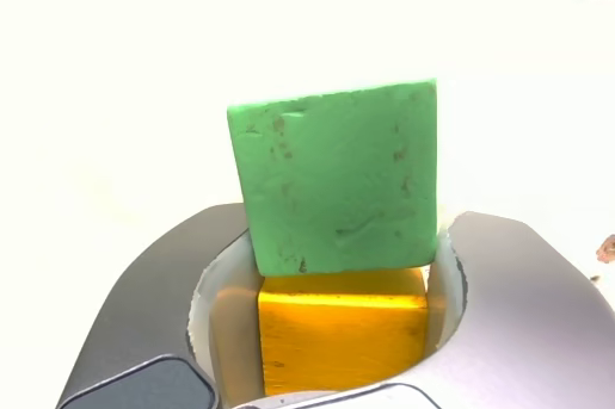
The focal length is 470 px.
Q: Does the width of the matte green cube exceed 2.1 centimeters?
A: Yes.
